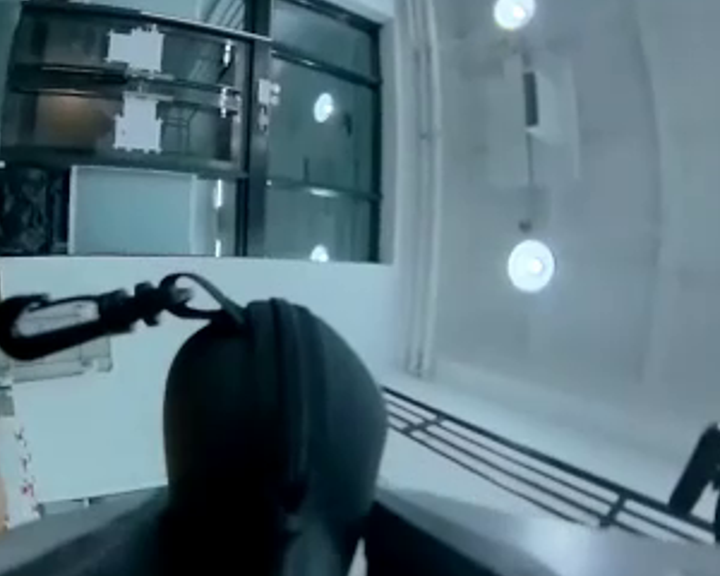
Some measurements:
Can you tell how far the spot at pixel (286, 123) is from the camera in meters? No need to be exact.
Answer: Roughly 4.0 meters
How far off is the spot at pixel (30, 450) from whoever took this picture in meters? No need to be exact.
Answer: Roughly 2.1 meters
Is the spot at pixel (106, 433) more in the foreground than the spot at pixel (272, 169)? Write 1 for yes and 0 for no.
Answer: 1
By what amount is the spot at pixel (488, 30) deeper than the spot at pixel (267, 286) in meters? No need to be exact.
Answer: Roughly 0.7 meters
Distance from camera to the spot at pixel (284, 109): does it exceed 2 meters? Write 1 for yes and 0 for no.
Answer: 1
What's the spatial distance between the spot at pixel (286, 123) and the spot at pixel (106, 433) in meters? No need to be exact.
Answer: Roughly 3.8 meters
